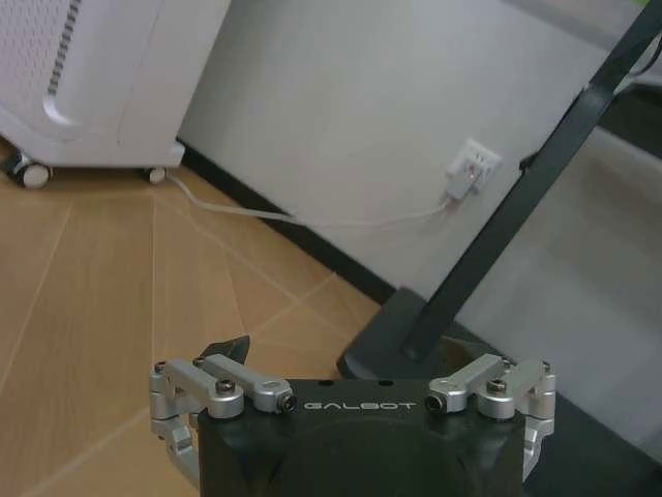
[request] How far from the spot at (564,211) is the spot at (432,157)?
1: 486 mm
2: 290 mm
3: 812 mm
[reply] 2
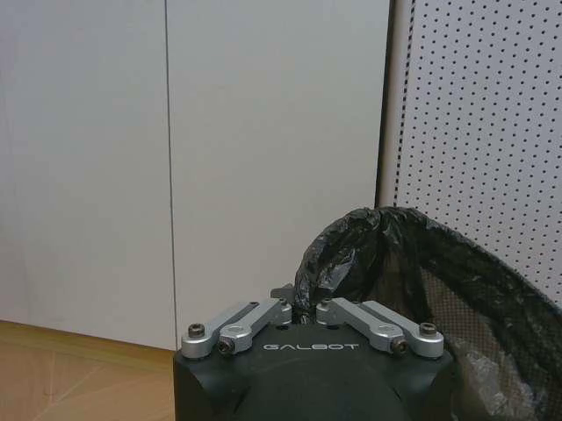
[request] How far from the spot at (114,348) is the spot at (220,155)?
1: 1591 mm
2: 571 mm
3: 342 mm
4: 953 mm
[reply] 2
